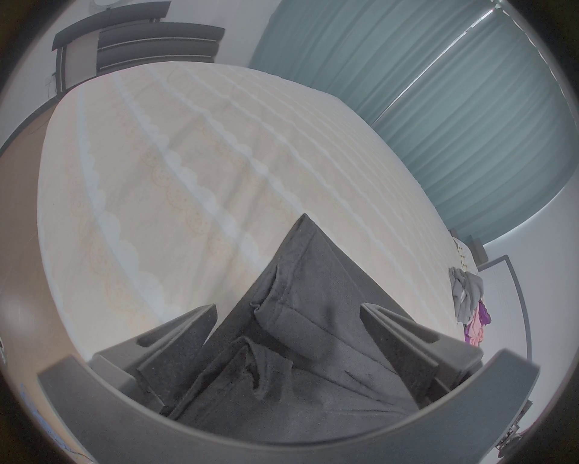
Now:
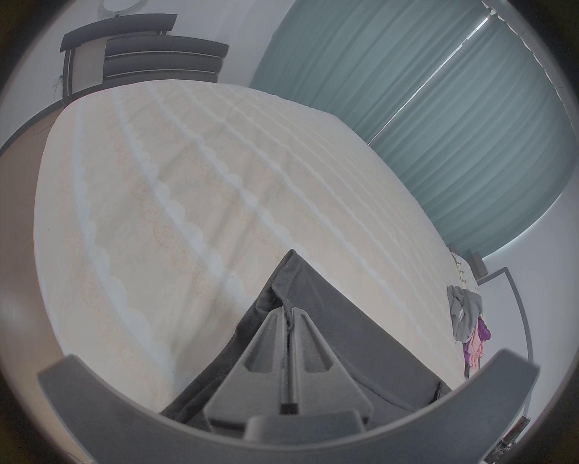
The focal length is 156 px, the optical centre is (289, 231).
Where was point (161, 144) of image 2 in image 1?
[168, 117]
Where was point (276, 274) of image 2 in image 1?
[289, 237]
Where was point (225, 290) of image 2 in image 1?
[240, 250]
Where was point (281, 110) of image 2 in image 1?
[283, 89]
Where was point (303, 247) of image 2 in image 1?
[313, 213]
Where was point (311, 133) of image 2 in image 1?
[314, 112]
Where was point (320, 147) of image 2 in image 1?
[324, 125]
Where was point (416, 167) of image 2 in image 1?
[418, 150]
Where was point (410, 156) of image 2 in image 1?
[413, 139]
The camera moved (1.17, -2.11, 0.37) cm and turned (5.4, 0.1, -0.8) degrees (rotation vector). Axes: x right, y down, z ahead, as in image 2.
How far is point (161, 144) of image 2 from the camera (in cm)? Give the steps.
Same point in image 1: (168, 117)
Lens distortion: too large to triangulate
Depth ≈ 14.5 cm
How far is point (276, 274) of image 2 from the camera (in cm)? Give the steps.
Same point in image 1: (289, 237)
Lens distortion: small
Corrected for the turn = (289, 237) rotated by (-5.4, -0.1, 0.8) degrees = (289, 252)
Shift in y = 252 − 274 = -22 px
Pixels from centre = 252 − 231 = 21 px
Depth = (focal length × move down − pixels from centre × move ahead) ÷ shift = (156 × (-2.11) − 21 × 0.37) ÷ (-22) = (-329.16 − 7.77) ÷ (-22) = -336.93 ÷ (-22) = 15.3 cm
